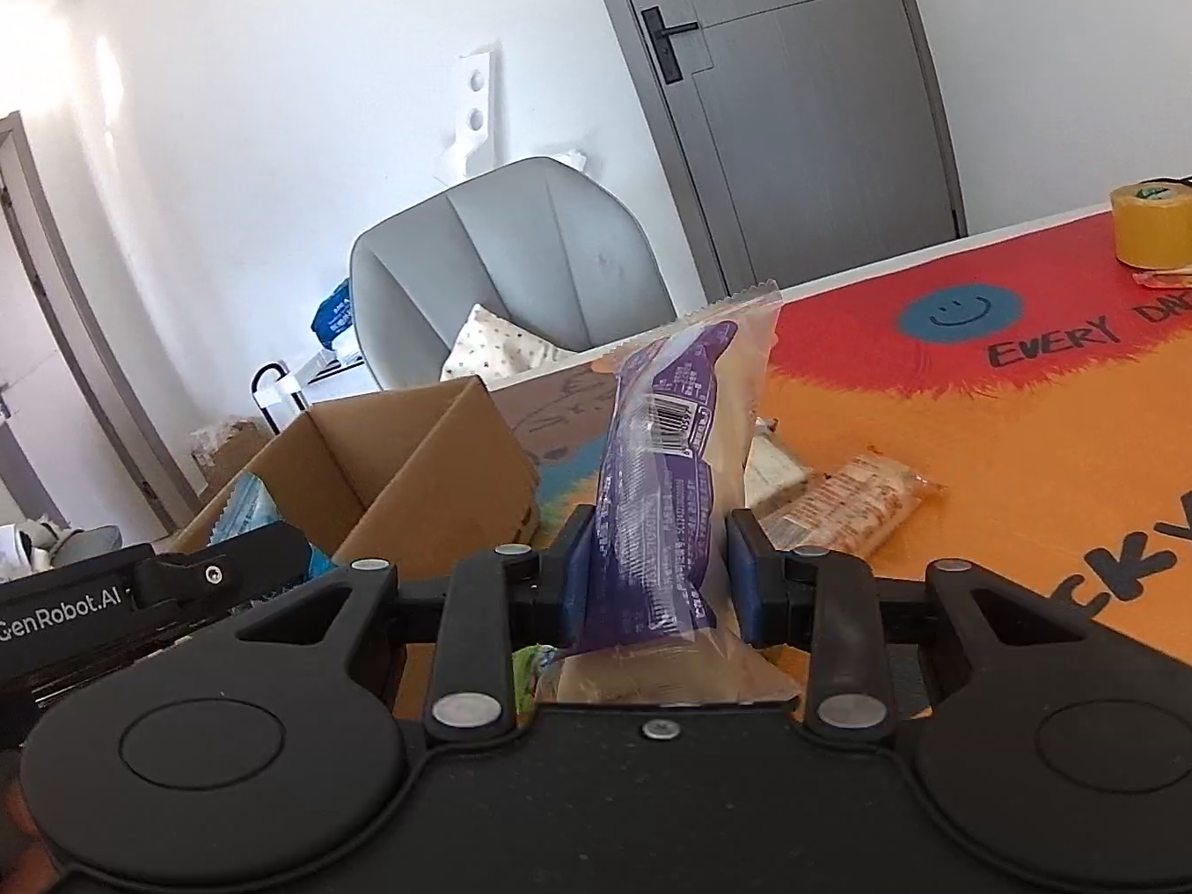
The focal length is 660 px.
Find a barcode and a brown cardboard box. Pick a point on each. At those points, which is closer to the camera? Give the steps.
Barcode: pixel (664, 415), depth ≈ 13.8 cm
Brown cardboard box: pixel (420, 479), depth ≈ 28.3 cm
Depths: 13.8 < 28.3
Answer: barcode
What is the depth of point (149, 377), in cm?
220.4
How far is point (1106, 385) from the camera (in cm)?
30.8
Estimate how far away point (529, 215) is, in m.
1.002
